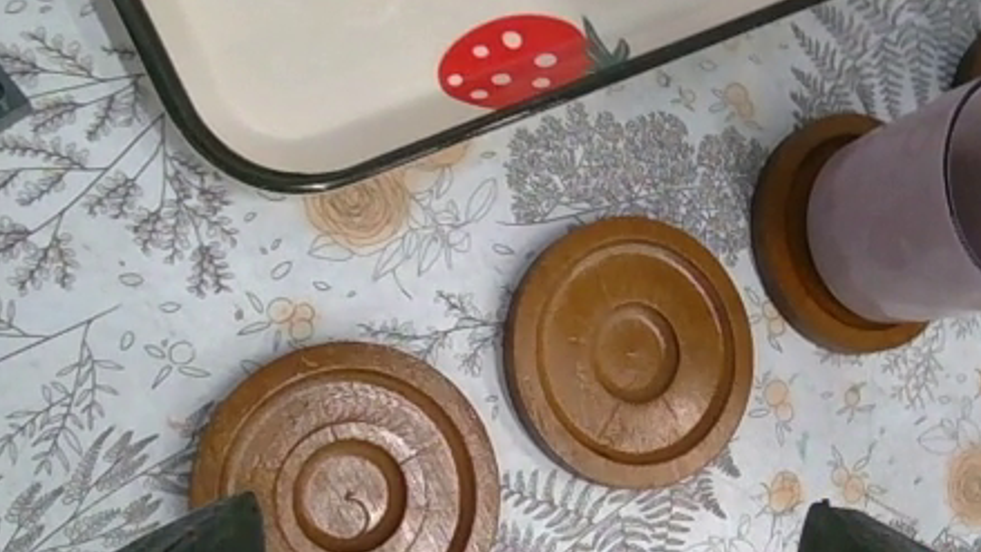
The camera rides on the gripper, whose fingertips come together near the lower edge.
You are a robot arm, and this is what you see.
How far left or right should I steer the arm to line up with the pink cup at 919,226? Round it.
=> Right 0.14 m
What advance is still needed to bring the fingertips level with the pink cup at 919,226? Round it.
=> Approximately 0.20 m
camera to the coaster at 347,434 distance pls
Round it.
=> Approximately 0.34 m
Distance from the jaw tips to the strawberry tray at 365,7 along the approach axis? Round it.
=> Approximately 0.26 m
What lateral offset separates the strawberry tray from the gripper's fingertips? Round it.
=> Left 0.06 m
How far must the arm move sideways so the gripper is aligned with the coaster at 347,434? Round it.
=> Left 0.07 m
